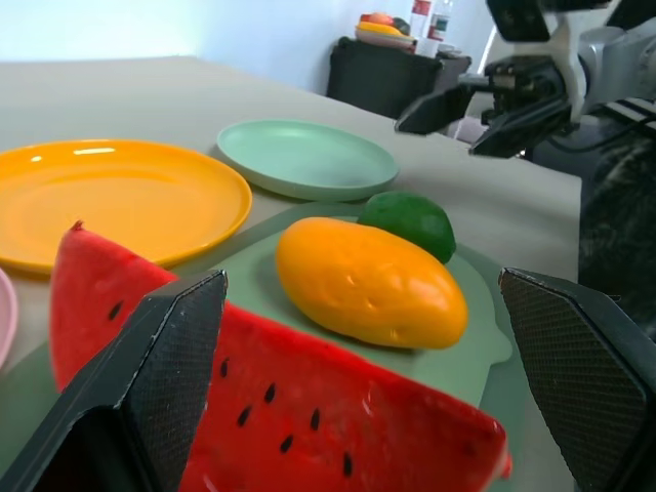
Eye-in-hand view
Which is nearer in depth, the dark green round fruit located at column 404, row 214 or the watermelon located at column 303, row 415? watermelon
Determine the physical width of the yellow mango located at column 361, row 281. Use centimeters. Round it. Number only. 6
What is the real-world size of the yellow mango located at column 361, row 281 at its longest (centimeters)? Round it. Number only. 11
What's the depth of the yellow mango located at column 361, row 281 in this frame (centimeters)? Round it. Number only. 21
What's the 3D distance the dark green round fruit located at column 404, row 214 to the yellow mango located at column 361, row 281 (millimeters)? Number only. 85
